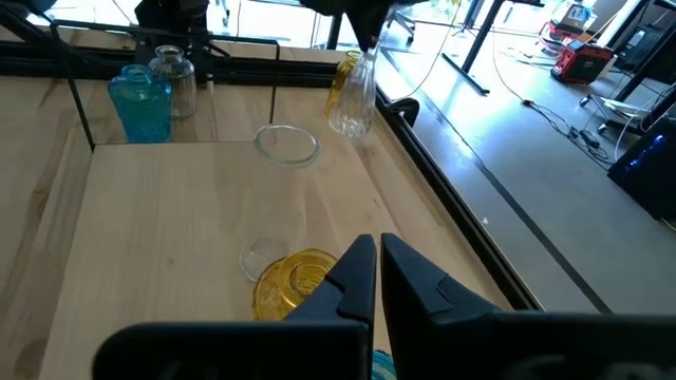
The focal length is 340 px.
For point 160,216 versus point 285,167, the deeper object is point 160,216.
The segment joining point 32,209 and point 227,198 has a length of 0.205 meters.
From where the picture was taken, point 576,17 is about 4.044 meters away.
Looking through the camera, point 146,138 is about 0.461 meters away.
